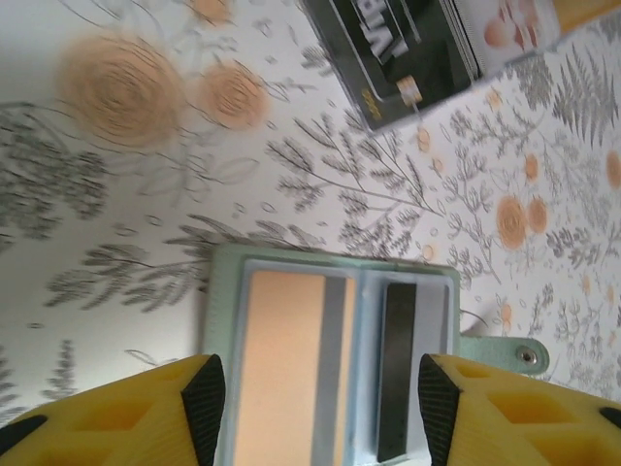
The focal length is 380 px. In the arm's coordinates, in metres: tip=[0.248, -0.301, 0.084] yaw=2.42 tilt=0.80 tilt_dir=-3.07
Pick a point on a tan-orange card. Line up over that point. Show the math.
Tan-orange card: at (281, 369)
Going straight down, the gripper lands at: (228, 336)
Error right in the picture ~ 0.024 m
Error up in the picture ~ -0.016 m
Picture right, in the arm's axes = (cos(yaw), sin(yaw)) = (cos(2.42), sin(2.42)) = (-0.751, 0.661)
Picture up, in the arm's axes = (-sin(yaw), cos(yaw)) = (-0.661, -0.751)
Move = error right * picture right + error up * picture up = 0.024 * (-0.751, 0.661) + (-0.016) * (-0.661, -0.751) = (-0.007, 0.028) m
Goal = tip + move = (0.248, -0.301) + (-0.007, 0.028) = (0.241, -0.273) m
Distance to move = sqrt((-0.007)**2 + 0.028**2) = 0.029 m
Lined up before the move (within 0.02 m)? 0.029 >= 0.02, so no
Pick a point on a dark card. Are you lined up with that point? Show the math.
Dark card: at (396, 374)
Going straight down, the gripper lands at: (228, 336)
Error right in the picture ~ 0.087 m
Error up in the picture ~ -0.029 m
Picture right, in the arm's axes = (cos(yaw), sin(yaw)) = (cos(2.42), sin(2.42)) = (-0.751, 0.661)
Picture up, in the arm's axes = (-sin(yaw), cos(yaw)) = (-0.661, -0.751)
Move = error right * picture right + error up * picture up = 0.087 * (-0.751, 0.661) + (-0.029) * (-0.661, -0.751) = (-0.046, 0.079) m
Goal = tip + move = (0.248, -0.301) + (-0.046, 0.079) = (0.202, -0.222) m
Distance to move = sqrt((-0.046)**2 + 0.079**2) = 0.091 m
Lined up (within 0.02 m)? 0.091 >= 0.02, so no
